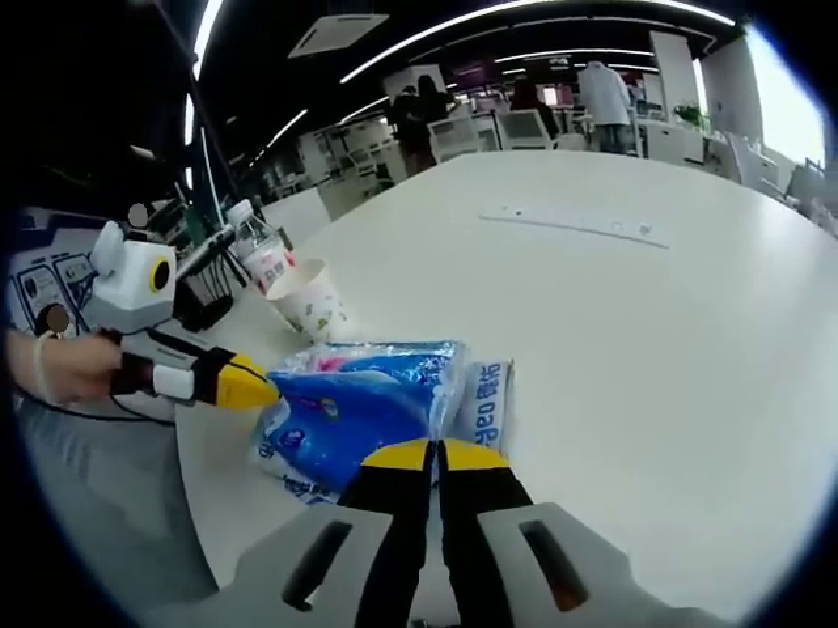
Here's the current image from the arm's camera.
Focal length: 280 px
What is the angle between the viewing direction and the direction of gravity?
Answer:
53°
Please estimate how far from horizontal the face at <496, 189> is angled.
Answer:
0°
